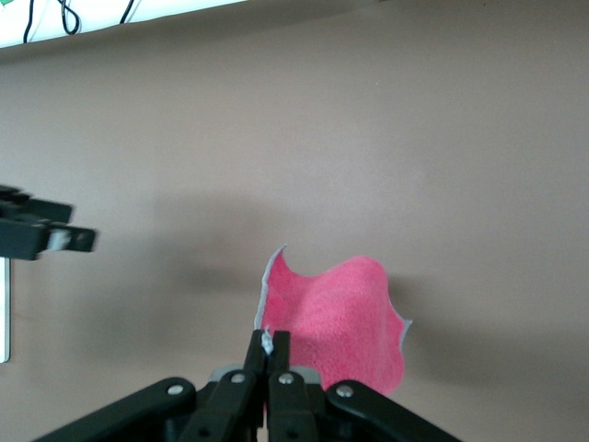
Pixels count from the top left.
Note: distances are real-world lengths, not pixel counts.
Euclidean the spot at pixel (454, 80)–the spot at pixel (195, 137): 41.0cm
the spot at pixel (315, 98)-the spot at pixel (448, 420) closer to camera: The spot at pixel (448, 420)
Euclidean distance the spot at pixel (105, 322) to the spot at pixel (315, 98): 54.2cm
